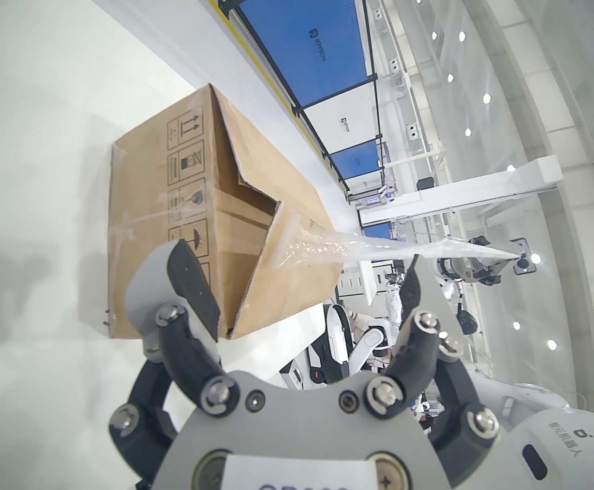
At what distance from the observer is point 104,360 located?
0.220m

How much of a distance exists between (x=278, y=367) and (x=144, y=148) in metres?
0.508

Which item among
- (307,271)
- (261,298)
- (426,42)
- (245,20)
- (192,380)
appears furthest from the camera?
(426,42)

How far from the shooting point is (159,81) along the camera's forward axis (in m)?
0.340

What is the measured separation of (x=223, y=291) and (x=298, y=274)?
118 mm

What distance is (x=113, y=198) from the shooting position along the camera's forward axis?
9.75 inches

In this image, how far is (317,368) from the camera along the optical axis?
1.946m

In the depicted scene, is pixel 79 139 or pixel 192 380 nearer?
pixel 192 380

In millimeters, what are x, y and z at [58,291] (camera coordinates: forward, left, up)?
(196, 233, -44)

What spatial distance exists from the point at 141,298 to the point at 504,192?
7.479 metres

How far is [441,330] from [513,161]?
25.198 ft

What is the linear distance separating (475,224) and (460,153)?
1.997 meters

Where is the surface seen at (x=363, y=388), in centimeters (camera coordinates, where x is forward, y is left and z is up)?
(6.1, -1.7, -4.0)

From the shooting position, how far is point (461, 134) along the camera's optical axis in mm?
5504

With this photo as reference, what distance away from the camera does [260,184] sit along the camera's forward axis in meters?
0.212

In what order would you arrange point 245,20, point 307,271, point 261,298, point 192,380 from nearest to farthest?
point 192,380, point 261,298, point 307,271, point 245,20

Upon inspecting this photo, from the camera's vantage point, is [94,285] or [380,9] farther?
[380,9]

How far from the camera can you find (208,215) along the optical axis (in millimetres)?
188

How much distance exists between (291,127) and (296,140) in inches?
7.90

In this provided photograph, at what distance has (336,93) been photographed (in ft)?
9.169

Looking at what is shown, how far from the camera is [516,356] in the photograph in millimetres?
5110

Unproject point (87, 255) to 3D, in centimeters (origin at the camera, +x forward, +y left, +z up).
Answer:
(22.4, 22.9, -1.1)

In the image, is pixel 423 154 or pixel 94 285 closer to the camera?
pixel 94 285
